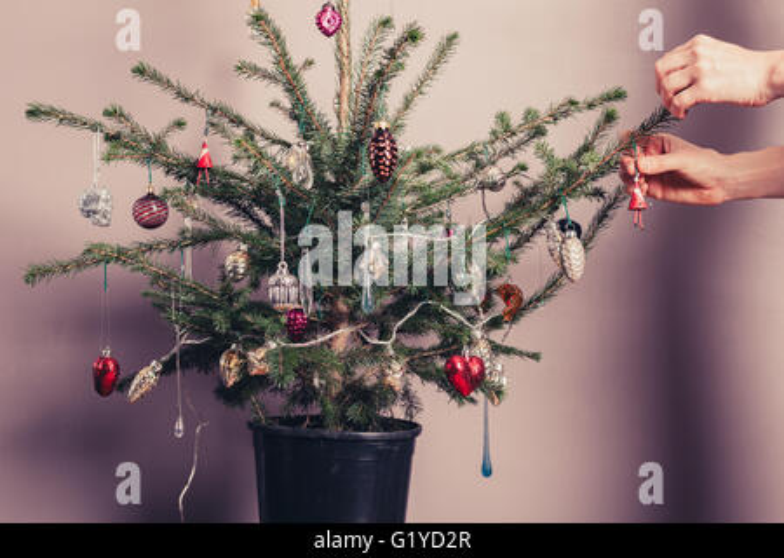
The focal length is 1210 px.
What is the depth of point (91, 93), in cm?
182.2
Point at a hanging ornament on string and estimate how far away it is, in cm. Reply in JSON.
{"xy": [180, 339], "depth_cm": 154.1}
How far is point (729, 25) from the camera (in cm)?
188.5
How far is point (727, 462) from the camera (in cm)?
186.8
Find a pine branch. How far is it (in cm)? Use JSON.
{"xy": [117, 258], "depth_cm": 139.7}
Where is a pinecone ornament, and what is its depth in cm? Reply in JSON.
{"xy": [382, 152], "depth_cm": 132.4}
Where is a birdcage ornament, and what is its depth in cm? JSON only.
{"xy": [283, 290], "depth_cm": 137.7}
